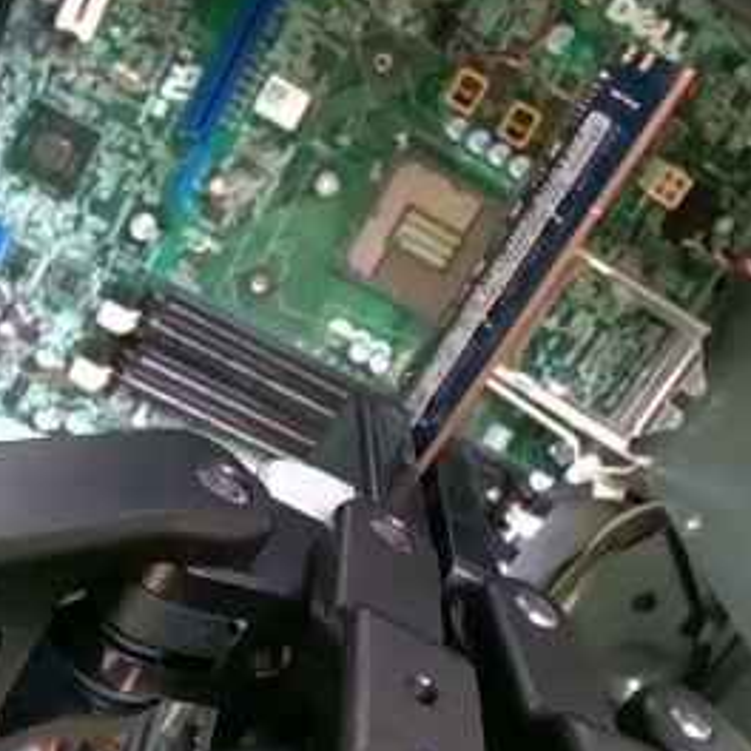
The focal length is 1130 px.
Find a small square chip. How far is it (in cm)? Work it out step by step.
Position in the image: (52, 152)
Opposite edges: (18, 134), (87, 168)
Apparent span = √((87 − 18)² + (168 − 134)²) = 77 px
True span ≈ 2.1 cm
Depth = focal length × true span / apparent span = 1130 × 2.1 / 77 = 30.8 cm
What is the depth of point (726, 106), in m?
0.333
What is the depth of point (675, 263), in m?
0.354
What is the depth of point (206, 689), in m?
0.110
